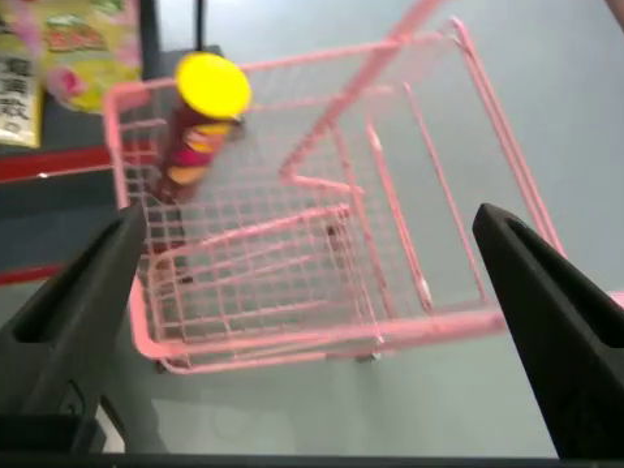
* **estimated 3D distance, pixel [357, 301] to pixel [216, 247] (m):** 0.40
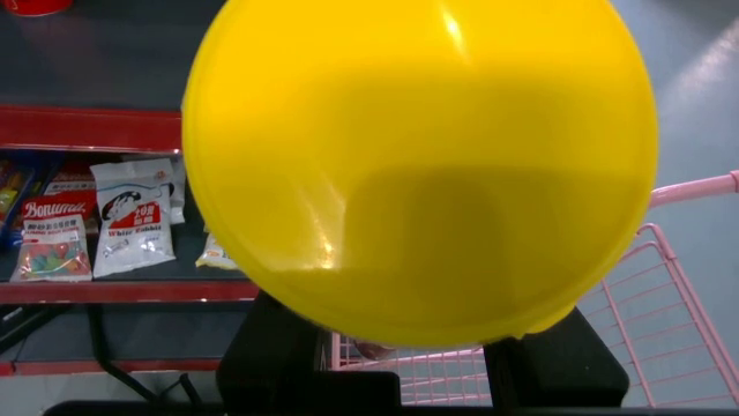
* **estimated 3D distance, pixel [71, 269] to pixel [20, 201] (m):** 0.18
